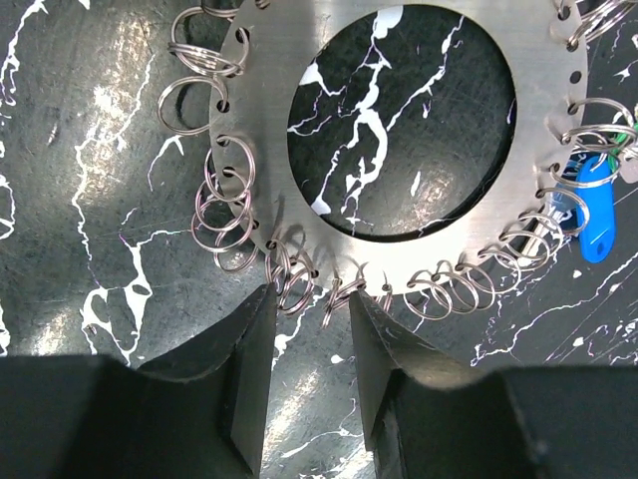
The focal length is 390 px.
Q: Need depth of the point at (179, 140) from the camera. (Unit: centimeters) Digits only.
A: 13.6
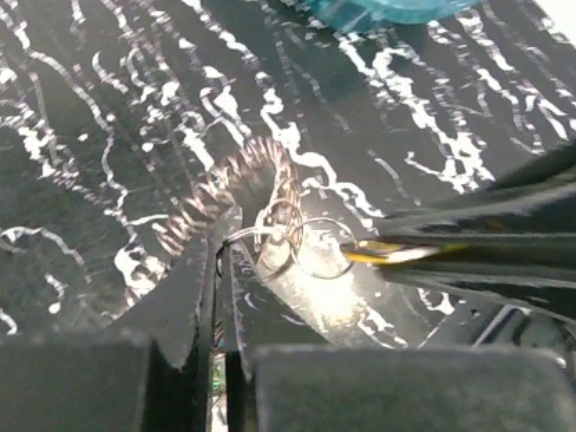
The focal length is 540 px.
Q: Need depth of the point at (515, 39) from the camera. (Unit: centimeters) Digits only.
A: 61.8
